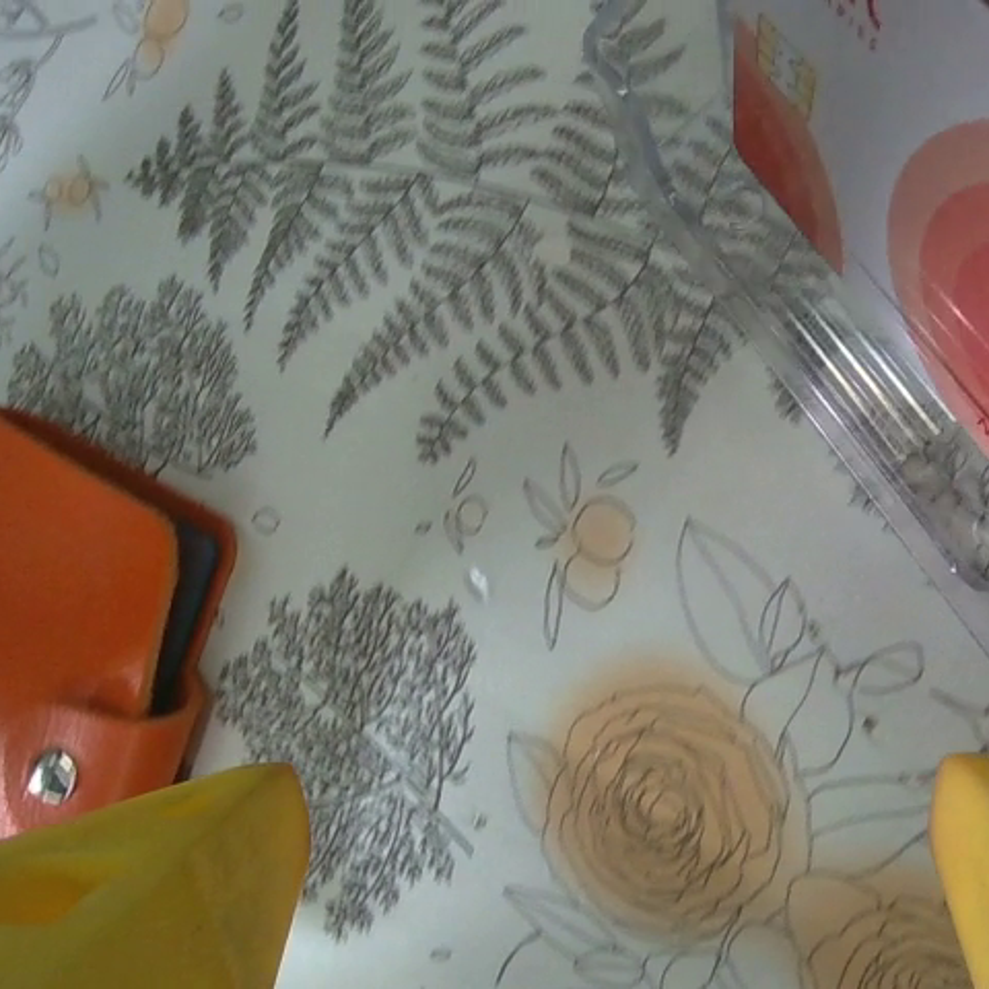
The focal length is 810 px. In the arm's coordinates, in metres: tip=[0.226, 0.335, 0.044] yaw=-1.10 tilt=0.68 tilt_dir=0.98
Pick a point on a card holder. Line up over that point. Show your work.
Card holder: at (85, 571)
Going straight down, the gripper lands at: (694, 754)
Error right in the picture ≈ -0.110 m
Error up in the picture ≈ 0.030 m
Picture right, in the arm's axes = (cos(yaw), sin(yaw)) = (cos(-1.10), sin(-1.10)) = (0.454, -0.891)
Picture up, in the arm's axes = (-sin(yaw), cos(yaw)) = (0.891, 0.454)
Move = error right × picture right + error up × picture up = -0.110 × (0.454, -0.891) + 0.030 × (0.891, 0.454) = (-0.023, 0.112) m
Goal = tip + move = (0.226, 0.335) + (-0.023, 0.112) = (0.203, 0.447) m
Distance to move = √((-0.023)² + 0.112²) = 0.114 m
Lined up to begin with (within 0.02 m)? 0.114 ≥ 0.02, so no
